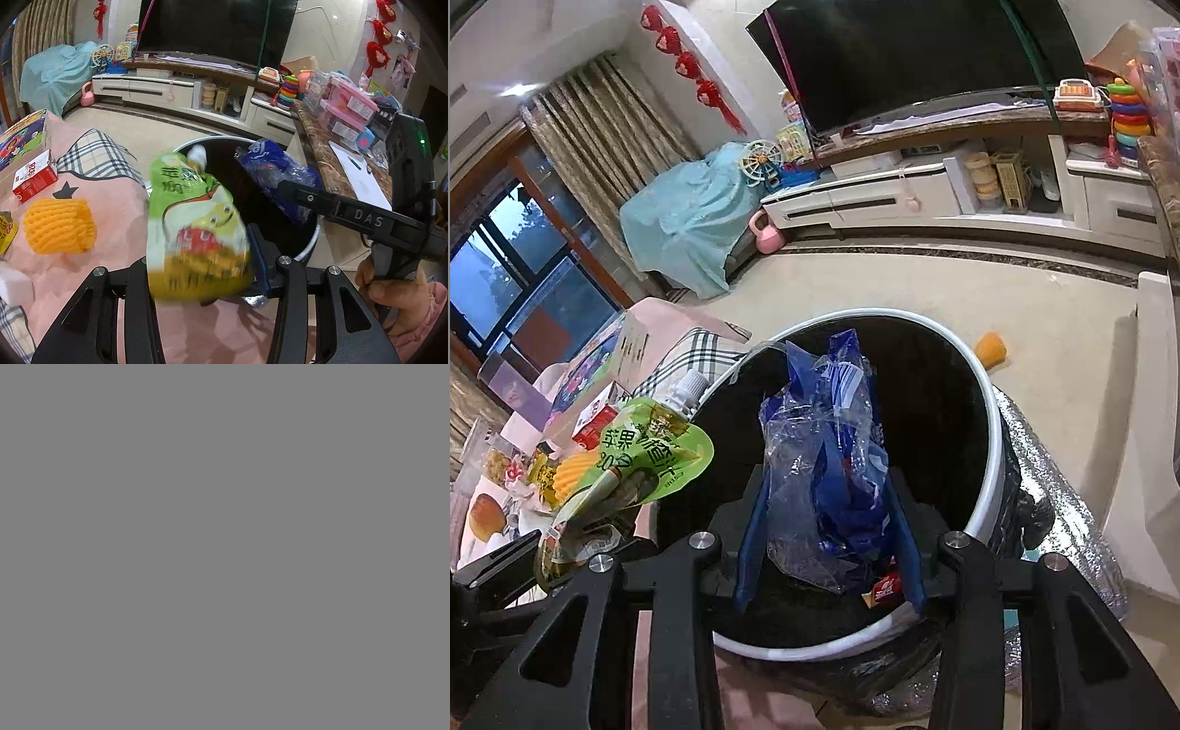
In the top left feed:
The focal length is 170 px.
Q: Before I do anything, I need to know how wide the green spouted pouch at (193, 224) is.
A. 0.5 inches
B. 4.3 inches
C. 1.0 inches
D. 2.0 inches
A: D
